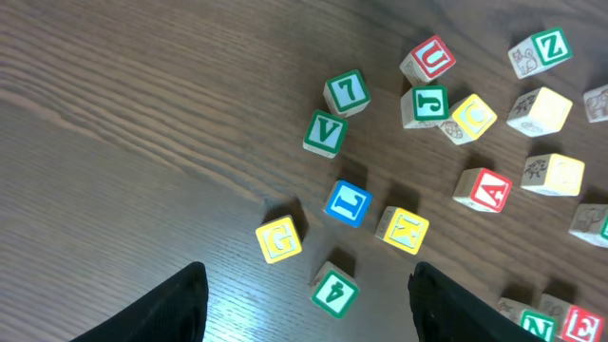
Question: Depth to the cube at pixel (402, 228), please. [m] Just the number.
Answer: 0.251

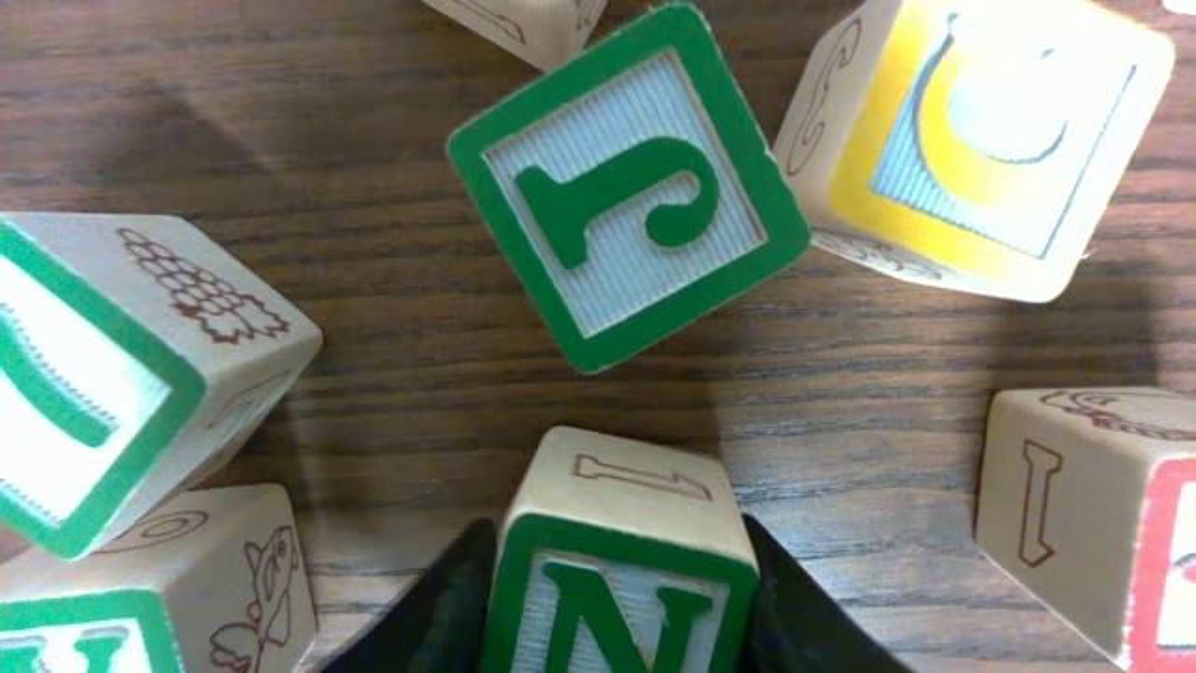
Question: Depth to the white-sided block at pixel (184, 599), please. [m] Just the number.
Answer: 0.075

